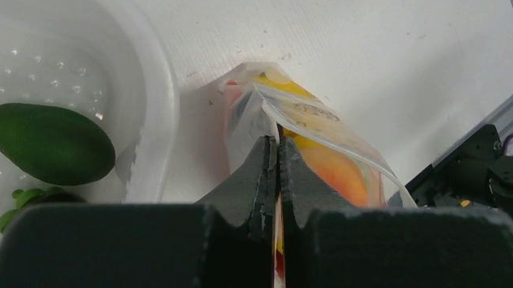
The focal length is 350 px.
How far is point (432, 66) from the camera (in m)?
0.495
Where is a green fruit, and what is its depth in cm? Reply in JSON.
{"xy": [48, 144], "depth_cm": 27.2}
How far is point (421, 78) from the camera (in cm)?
48.7
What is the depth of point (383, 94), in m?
0.461
